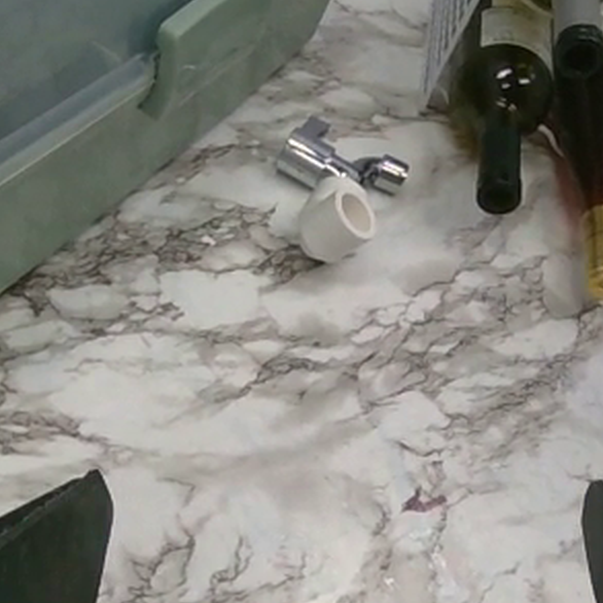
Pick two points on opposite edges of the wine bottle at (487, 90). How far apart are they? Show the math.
Real size ≈ 7.1 cm
Edge pixels: (453, 80), (549, 110)
Apparent size = sqrt((549 - 453)^2 + (110 - 80)^2) = 101 px
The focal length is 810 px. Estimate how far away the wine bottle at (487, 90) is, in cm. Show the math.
Distance from the camera = focal length * real size / apparent size = 810 * 7.1 / 101 = 56.9 cm
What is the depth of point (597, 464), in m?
0.502
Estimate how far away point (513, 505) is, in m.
0.463
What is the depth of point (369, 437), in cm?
45.1
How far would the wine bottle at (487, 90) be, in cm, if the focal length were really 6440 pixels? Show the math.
Distance from the camera = focal length * real size / apparent size = 6440 * 7.1 / 101 = 452.7 cm
